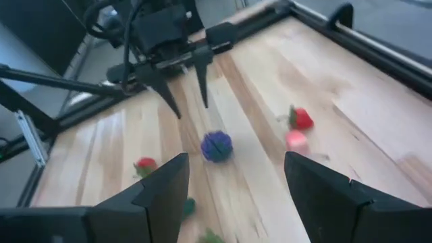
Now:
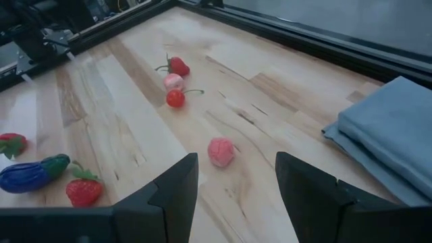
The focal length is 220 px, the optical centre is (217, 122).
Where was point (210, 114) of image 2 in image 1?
hidden
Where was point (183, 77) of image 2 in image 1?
[306, 134]
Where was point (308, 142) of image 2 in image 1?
out of view
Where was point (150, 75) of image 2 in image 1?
[266, 117]
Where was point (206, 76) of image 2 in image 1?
[334, 138]
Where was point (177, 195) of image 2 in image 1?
on the gripper
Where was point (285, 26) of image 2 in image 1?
out of view
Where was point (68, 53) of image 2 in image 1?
[184, 67]
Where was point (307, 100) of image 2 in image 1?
out of view
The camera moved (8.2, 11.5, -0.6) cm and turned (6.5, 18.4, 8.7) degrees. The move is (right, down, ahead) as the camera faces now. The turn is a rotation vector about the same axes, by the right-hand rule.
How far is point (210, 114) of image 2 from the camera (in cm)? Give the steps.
Match in image 1: hidden, so can't triangulate
Depth ≈ 28.7 cm
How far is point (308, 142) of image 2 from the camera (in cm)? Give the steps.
Match in image 1: out of view, so can't triangulate
Depth ≈ 22.4 cm
